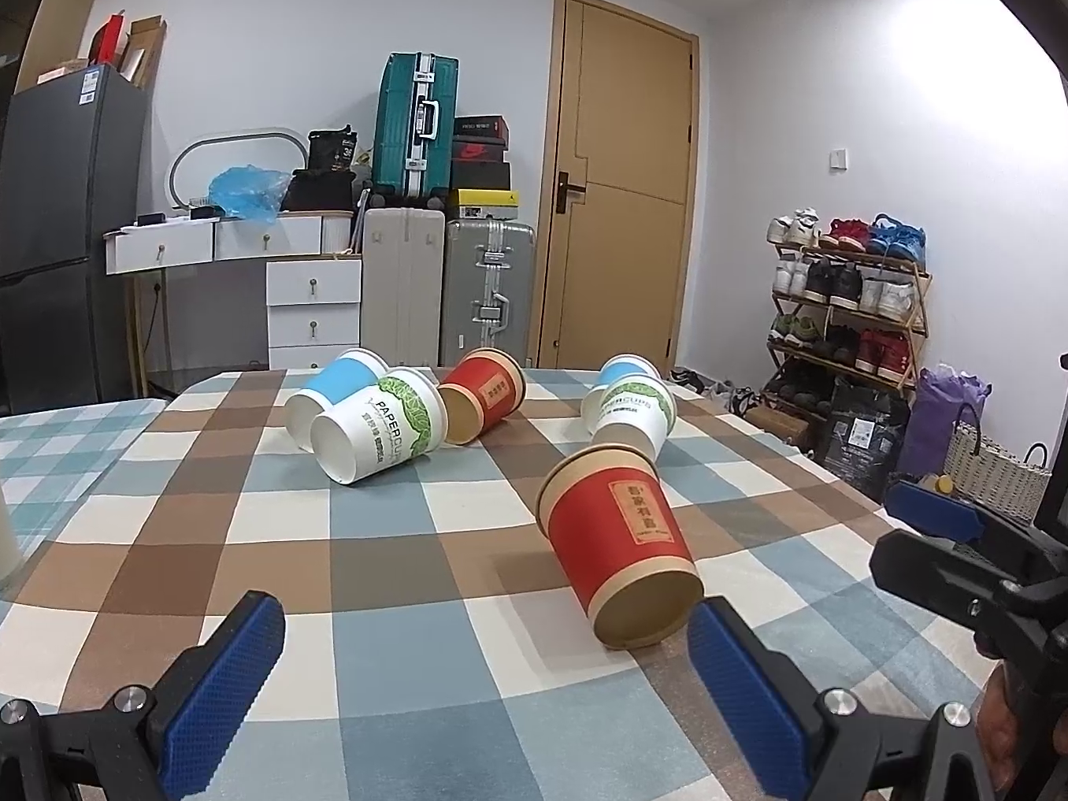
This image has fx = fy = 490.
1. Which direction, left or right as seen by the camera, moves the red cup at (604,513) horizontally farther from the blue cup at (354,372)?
Right
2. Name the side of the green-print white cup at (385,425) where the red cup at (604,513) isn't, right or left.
Left
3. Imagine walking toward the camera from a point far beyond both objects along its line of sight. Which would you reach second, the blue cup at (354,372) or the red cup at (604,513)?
The red cup
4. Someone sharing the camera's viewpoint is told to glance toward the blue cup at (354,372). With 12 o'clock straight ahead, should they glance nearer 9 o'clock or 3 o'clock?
9 o'clock
